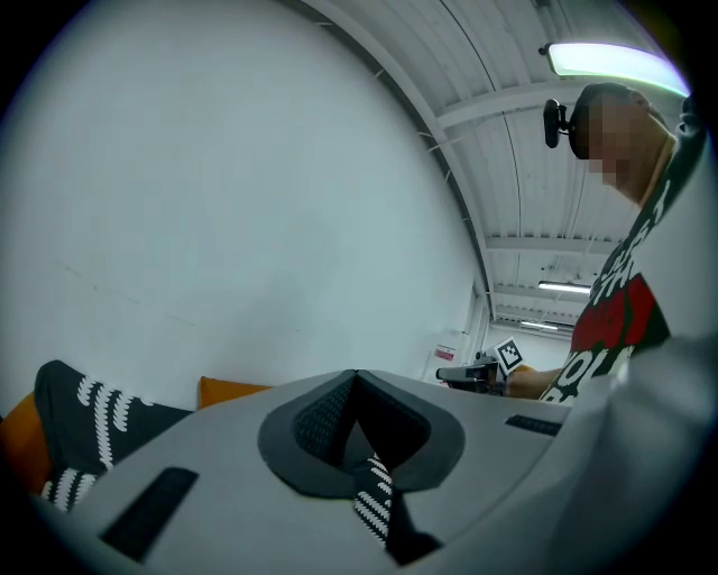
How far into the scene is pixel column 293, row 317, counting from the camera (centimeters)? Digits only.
49.0
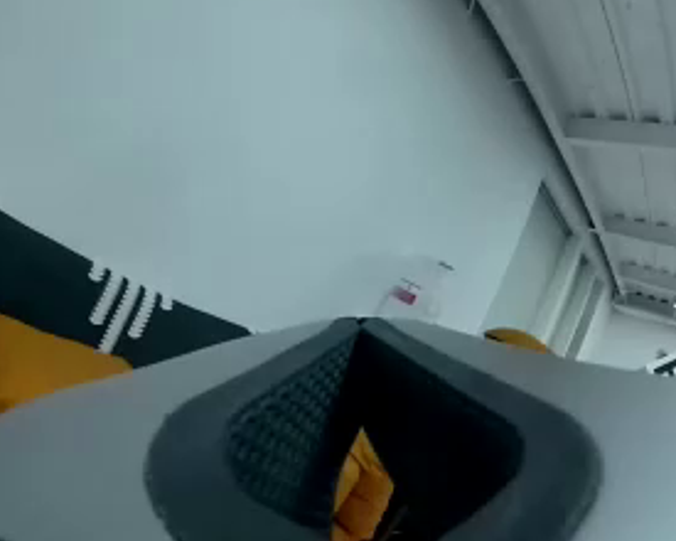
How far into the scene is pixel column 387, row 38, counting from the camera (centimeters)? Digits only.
129.8
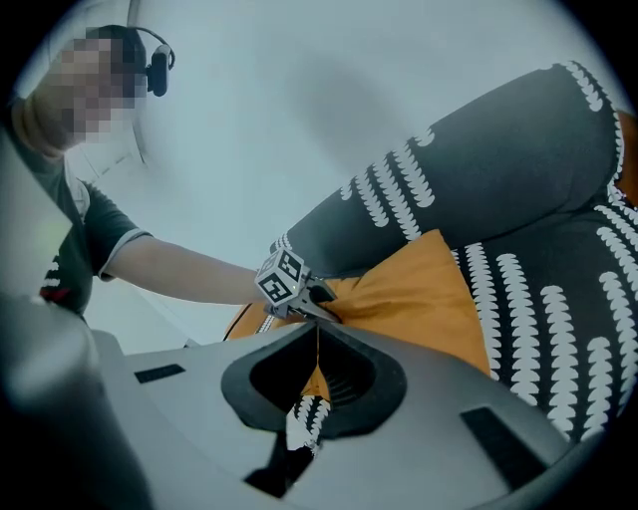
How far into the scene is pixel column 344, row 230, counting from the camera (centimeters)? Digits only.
46.7
